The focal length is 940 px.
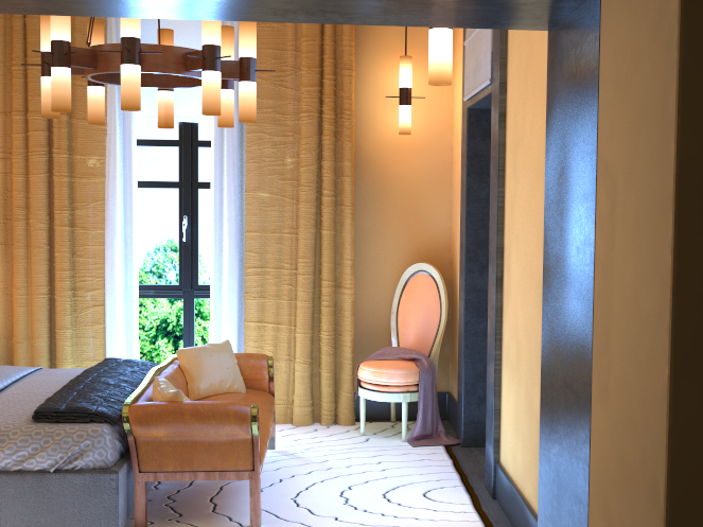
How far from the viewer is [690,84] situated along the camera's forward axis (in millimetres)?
1904

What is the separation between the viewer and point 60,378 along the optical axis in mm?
5339

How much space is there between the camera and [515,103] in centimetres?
458

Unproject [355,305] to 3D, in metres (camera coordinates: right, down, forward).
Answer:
(0.03, 0.30, 6.74)

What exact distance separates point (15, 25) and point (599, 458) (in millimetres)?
5270

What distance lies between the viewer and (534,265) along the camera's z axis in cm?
414

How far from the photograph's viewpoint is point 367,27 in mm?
6621

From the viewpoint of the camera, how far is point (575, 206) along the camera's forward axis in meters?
2.67

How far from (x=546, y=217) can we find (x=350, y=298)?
359 cm

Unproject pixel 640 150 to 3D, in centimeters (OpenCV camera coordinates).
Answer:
(66, -26, 212)

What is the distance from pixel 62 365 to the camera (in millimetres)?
6464

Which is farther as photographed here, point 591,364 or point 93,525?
point 93,525

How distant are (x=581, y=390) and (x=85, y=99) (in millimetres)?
4770

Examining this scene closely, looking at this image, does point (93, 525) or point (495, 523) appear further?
point (495, 523)

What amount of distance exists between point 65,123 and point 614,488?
16.6ft

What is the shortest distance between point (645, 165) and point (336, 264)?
14.9 ft

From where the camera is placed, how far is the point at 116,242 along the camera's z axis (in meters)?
6.50

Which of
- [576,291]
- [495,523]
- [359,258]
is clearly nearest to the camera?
[576,291]

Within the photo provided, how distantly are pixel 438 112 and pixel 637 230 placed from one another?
4.64 meters

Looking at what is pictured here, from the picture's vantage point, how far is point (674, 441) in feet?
6.40

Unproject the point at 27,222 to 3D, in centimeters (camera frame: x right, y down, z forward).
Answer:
(-217, -28, 644)

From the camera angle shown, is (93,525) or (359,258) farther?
(359,258)

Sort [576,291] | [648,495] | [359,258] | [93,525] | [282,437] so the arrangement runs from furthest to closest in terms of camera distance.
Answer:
1. [359,258]
2. [282,437]
3. [93,525]
4. [576,291]
5. [648,495]
